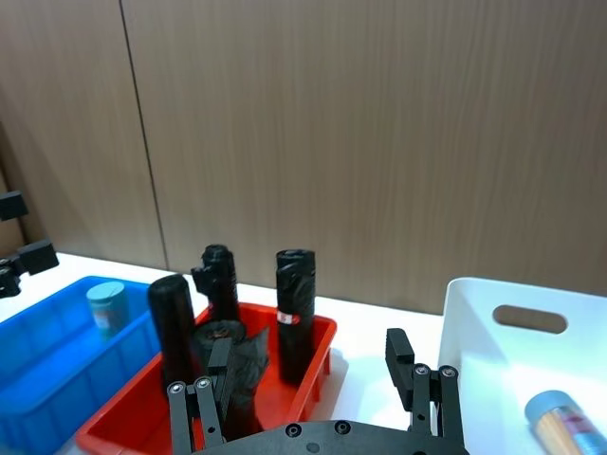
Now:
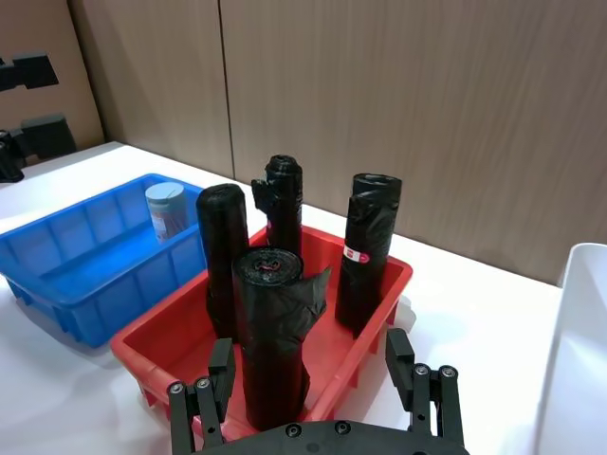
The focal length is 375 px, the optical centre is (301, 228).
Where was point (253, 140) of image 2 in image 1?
[183, 233]
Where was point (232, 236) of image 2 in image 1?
[182, 318]
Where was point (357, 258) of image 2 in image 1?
[289, 320]
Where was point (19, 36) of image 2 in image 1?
out of view
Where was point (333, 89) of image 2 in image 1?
[249, 184]
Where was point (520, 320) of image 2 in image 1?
[429, 350]
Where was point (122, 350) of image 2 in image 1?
[88, 441]
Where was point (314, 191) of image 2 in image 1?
[245, 270]
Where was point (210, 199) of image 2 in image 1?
[158, 290]
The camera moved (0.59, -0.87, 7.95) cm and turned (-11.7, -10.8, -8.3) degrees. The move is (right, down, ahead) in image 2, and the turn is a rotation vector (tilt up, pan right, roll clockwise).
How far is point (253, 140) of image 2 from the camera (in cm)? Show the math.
In image 1: (183, 233)
Lens distortion: small
Corrected for the turn = (183, 233) rotated by (11.7, 10.8, 8.3) degrees = (261, 145)
Shift in x = 261 - 253 = 8 px, too small to triangulate
Estimated depth ~ 64.3 cm
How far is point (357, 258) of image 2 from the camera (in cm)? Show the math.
In image 1: (289, 320)
Lens distortion: small
Corrected for the turn = (289, 320) rotated by (11.7, 10.8, 8.3) degrees = (352, 245)
Shift in y = 245 - 258 = -13 px
Pixels from centre = 245 - 228 = 17 px
Depth = (focal length * move down - pixels from centre * move ahead) / shift = (375 * (-0.87) - 17 * 7.95) / (-13) = (-326.25 - 135.15) / (-13) = -461.4 / (-13) = 35.5 cm
